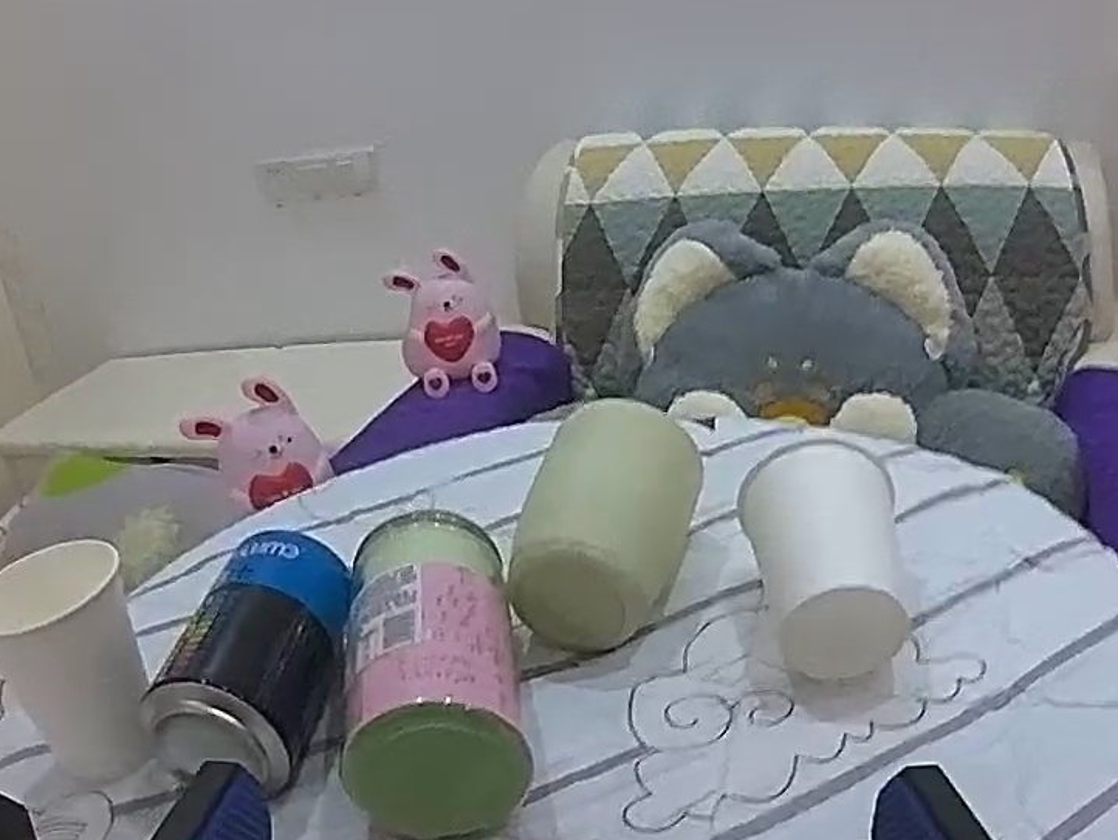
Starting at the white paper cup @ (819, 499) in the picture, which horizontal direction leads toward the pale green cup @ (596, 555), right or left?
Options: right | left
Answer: left
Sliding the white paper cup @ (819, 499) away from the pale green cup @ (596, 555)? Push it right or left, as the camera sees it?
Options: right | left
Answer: right
